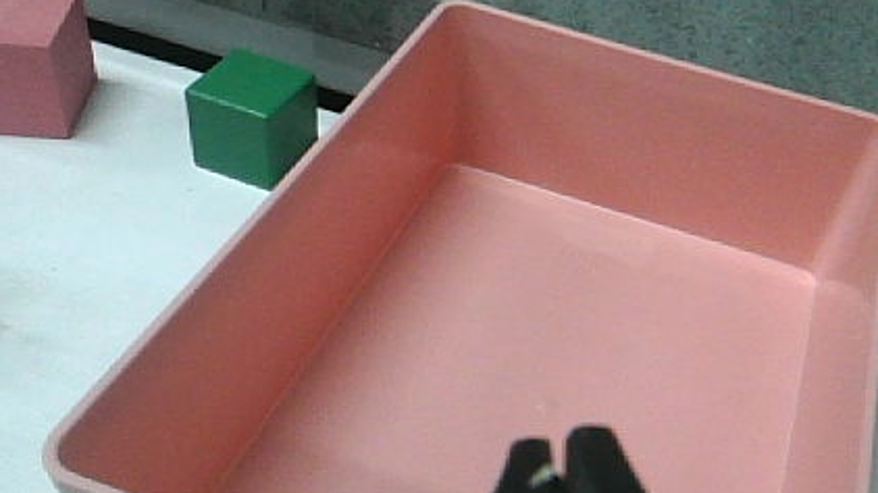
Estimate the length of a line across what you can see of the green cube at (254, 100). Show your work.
Real size ≈ 6.6 cm
Edge pixels: (230, 175), (269, 58)
Size in pixels = sqrt((269 - 230)^2 + (175 - 58)^2) = 123 px
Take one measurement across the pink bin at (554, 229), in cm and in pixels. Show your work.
Real size ≈ 25.1 cm
Edge pixels: (152, 327), (875, 393)
Size in pixels = sqrt((875 - 152)^2 + (393 - 327)^2) = 726 px
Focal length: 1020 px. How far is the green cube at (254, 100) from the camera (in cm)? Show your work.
Depth = focal length * real size / size in pixels = 1020 * 6.6 / 123 = 54.7 cm
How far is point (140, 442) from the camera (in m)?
0.34
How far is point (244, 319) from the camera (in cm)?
39.0
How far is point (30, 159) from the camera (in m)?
0.55
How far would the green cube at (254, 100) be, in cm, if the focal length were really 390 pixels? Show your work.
Depth = focal length * real size / size in pixels = 390 * 6.6 / 123 = 20.9 cm
